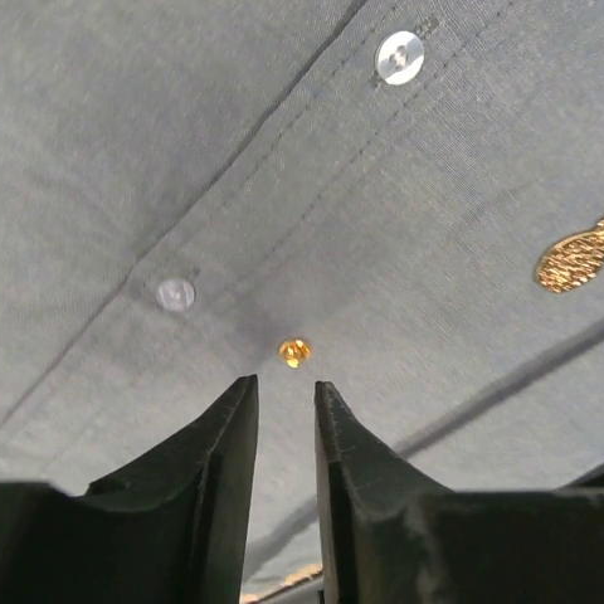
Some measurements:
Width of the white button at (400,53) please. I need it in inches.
Approx. 0.4 inches.

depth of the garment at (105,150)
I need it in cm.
Approx. 12.1 centimeters.

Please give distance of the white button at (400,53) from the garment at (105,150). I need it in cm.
Approx. 7.5 centimeters.

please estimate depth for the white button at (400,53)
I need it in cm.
Approx. 11.3 centimeters.

